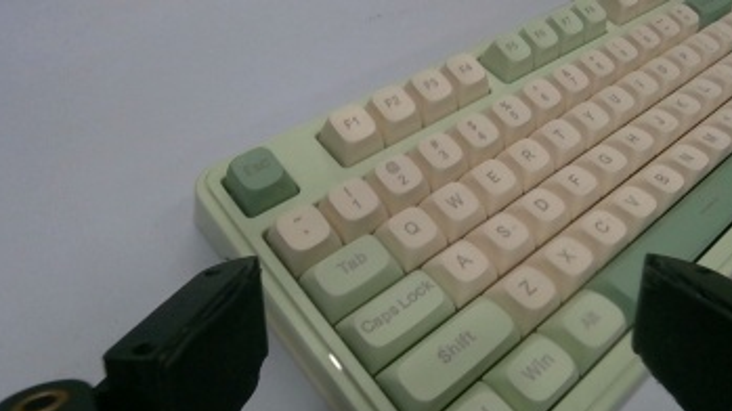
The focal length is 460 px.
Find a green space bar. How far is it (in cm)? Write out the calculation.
Position in the image: (689, 229)
Edge pixels: (676, 203), (714, 242)
Size in the image = √((714 - 676)² + (242 - 203)²) = 54 px
True size ≈ 1.8 cm
Distance = focal length · true size / size in the image = 460 · 1.8 / 54 = 15.3 cm
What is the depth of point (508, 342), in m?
0.129
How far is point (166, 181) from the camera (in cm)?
19.1
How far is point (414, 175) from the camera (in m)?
0.155
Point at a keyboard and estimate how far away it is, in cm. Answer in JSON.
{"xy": [454, 214], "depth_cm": 15.0}
